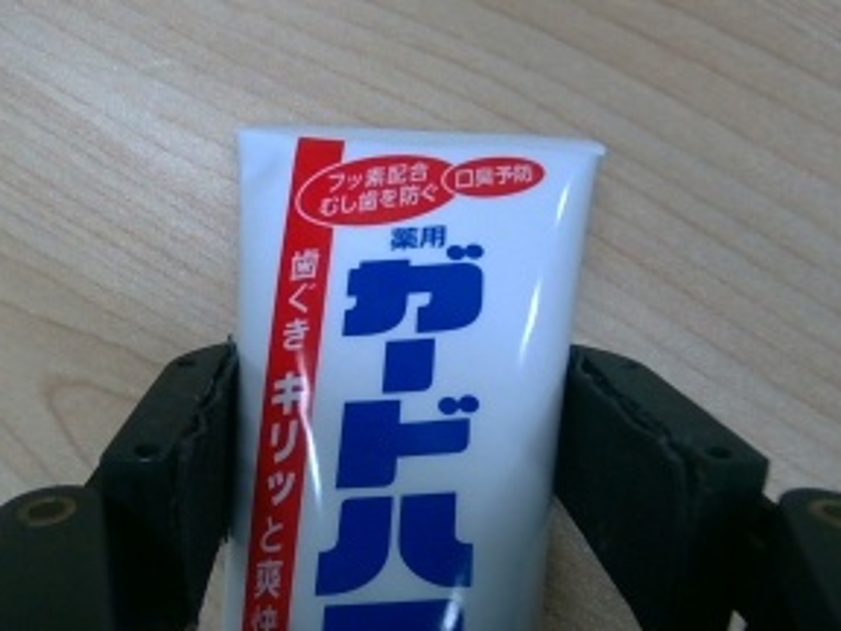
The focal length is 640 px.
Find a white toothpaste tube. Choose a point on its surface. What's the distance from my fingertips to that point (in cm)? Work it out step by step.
Where the fingertips would meet: at (393, 387), depth ≈ 11.2 cm
White toothpaste tube: at (404, 425), depth ≈ 8.9 cm
Forward = object depth − fingertip depth = 8.9 − 11.2 = -2.3 cm
Right of the fingertips ≈ 0.0 cm
Down from the fingertips ≈ 0.4 cm
Total distance = √(forward² + right² + down²) = √((-2.3)² + 0.0² + 0.4²) = 2.3 cm
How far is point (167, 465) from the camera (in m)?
0.065
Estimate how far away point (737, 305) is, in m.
0.111
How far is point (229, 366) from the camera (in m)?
0.085
